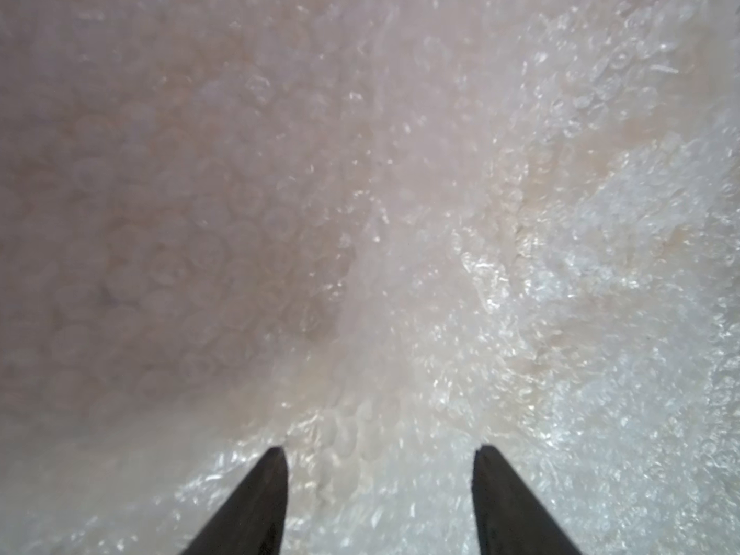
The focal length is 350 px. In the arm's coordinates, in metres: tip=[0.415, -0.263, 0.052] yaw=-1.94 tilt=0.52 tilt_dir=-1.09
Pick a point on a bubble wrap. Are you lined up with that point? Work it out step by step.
Bubble wrap: pixel (386, 213)
Spot straight below the gripper: (344, 409)
Gap right in the picture ≈ 0.014 m
Gap up in the picture ≈ 0.066 m
Picture right, in the arm's axes = (cos(yaw), sin(yaw)) = (cos(-1.94), sin(-1.94)) = (-0.361, -0.933)
Picture up, in the arm's axes = (-sin(yaw), cos(yaw)) = (0.933, -0.361)
Move = gap right · picture right + gap up · picture up = 0.014 · (-0.361, -0.933) + 0.066 · (0.933, -0.361) = (0.057, -0.037) m
New position = tip + move = (0.415, -0.263) + (0.057, -0.037) = (0.472, -0.300) m
Length of the move = √(0.057² + (-0.037)²) = 0.068 m
Lined up (within 0.02 m)? 0.068 ≥ 0.02, so no
